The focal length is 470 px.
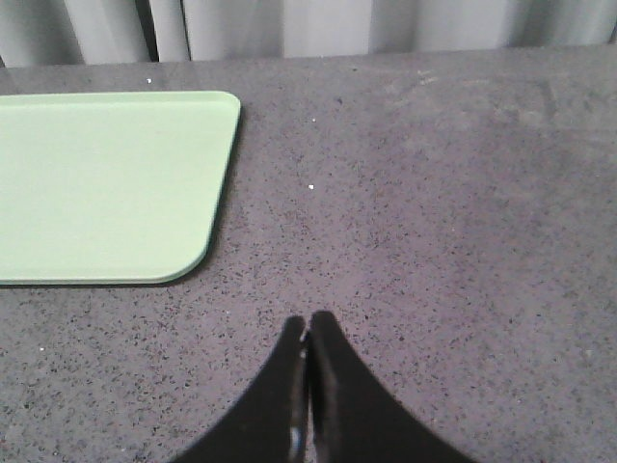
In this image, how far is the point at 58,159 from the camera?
455 mm

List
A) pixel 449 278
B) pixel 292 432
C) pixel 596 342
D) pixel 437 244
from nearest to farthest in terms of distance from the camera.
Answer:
1. pixel 292 432
2. pixel 596 342
3. pixel 449 278
4. pixel 437 244

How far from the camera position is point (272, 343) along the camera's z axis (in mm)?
311

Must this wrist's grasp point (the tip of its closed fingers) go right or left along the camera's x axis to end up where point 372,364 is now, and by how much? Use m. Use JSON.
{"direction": "right", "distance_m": 0.039}

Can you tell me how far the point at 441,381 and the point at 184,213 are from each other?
9.36 inches

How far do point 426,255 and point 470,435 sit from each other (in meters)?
0.13

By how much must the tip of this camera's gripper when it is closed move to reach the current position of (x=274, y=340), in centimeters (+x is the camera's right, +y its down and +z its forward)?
(-2.4, 4.7, 19.6)

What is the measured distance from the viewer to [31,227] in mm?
392

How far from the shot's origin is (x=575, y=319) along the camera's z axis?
0.31 meters

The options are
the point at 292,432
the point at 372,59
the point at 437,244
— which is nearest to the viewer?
the point at 292,432

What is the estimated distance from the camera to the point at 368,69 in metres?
0.58

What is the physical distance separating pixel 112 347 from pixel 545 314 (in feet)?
0.94

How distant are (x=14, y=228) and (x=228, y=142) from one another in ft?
0.64

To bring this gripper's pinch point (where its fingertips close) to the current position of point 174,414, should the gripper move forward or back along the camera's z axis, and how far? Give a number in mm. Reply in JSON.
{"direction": "forward", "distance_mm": 164}

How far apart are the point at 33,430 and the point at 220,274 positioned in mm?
146

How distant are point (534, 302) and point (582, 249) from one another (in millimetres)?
68

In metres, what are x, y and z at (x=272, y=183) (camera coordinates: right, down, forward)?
(-0.030, -0.033, 0.428)

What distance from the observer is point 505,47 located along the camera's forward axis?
60.8cm

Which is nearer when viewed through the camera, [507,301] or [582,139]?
[507,301]

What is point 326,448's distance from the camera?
0.07m

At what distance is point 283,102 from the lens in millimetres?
530

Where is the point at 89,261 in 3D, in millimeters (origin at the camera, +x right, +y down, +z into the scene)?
(-165, 32, 364)

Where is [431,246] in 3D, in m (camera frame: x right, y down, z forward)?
(0.097, 0.020, 0.365)

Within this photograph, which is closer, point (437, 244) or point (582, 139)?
point (437, 244)

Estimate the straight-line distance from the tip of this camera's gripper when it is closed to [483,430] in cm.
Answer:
19.6

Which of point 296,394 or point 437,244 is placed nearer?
point 296,394

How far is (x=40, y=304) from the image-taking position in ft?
1.12
